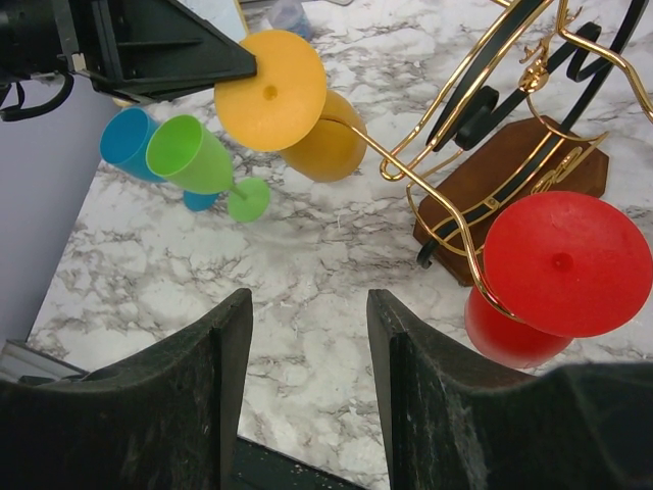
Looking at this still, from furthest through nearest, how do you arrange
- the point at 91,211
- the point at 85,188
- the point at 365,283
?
the point at 85,188 → the point at 91,211 → the point at 365,283

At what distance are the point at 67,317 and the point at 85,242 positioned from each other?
0.137 metres

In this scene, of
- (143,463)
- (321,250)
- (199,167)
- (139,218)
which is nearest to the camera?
(143,463)

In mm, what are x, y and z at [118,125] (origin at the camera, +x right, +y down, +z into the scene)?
(-284, -165, 539)

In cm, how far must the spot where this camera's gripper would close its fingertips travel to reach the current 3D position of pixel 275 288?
41.6

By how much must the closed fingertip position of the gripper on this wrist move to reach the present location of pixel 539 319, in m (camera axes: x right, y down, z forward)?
(0.107, 0.016, 0.040)

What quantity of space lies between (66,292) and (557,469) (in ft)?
2.726

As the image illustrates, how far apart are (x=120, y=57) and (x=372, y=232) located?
359mm

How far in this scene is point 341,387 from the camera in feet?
1.591

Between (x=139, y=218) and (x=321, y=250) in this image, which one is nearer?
(x=321, y=250)

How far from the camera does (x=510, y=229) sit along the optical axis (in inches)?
8.22

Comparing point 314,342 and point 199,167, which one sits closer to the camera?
point 199,167

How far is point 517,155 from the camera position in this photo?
47.6cm

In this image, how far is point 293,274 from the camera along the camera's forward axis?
55.4 cm

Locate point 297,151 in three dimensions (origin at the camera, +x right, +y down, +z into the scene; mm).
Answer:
(-26, -80, 338)

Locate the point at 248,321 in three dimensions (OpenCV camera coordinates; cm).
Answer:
(-2.7, 2.5, 13.7)

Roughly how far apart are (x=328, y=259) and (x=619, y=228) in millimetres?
378

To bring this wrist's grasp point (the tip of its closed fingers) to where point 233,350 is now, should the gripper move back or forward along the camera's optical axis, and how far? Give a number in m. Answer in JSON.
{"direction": "back", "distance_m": 0.035}

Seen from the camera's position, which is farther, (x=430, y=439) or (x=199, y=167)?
(x=199, y=167)

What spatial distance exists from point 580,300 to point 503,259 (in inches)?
1.52

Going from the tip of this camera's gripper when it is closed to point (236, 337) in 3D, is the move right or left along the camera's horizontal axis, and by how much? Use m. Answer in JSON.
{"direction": "left", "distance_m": 0.020}

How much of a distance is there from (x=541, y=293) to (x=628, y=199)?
33.6 centimetres

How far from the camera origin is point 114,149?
539mm

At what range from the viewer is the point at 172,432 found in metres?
0.069

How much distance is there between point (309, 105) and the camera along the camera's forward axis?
245 mm

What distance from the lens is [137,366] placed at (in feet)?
0.257

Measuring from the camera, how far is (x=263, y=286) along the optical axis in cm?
56.5
